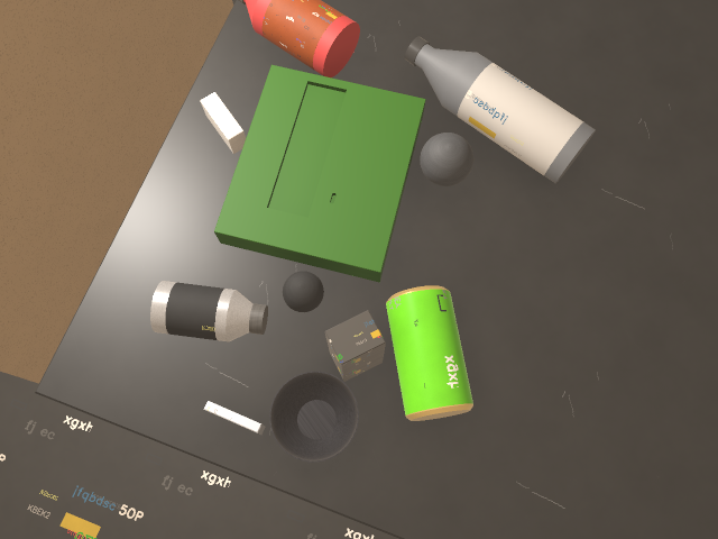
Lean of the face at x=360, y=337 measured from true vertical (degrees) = 90 deg
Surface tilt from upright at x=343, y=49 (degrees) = 0 deg
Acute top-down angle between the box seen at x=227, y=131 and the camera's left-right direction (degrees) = 55 deg
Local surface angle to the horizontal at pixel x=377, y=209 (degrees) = 0 deg
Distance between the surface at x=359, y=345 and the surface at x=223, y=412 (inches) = 6.3 in
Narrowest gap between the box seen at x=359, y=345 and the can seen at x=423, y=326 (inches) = 0.5 in
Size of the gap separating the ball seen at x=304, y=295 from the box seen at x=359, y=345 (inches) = 1.7 in
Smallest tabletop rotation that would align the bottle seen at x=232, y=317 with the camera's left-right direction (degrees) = 7 deg
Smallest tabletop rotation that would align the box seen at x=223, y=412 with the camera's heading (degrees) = 67 deg
